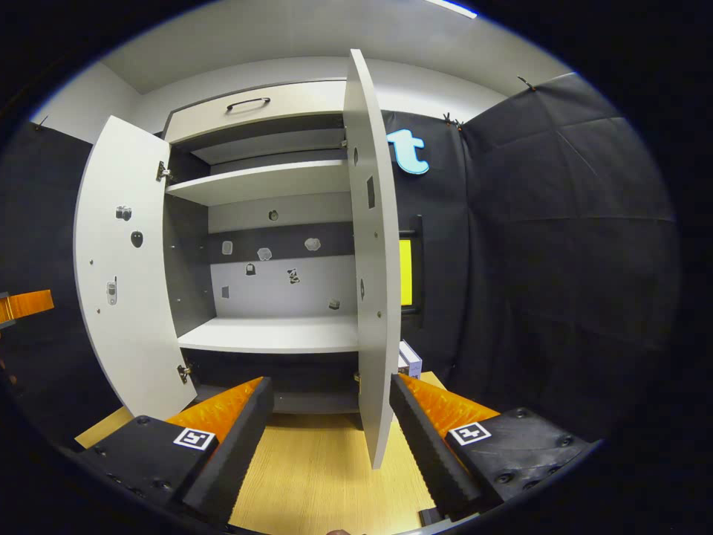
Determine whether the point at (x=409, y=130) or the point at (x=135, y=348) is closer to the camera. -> The point at (x=135, y=348).
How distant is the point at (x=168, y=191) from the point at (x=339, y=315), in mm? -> 650mm.
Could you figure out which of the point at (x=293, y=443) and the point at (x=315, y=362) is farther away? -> The point at (x=315, y=362).
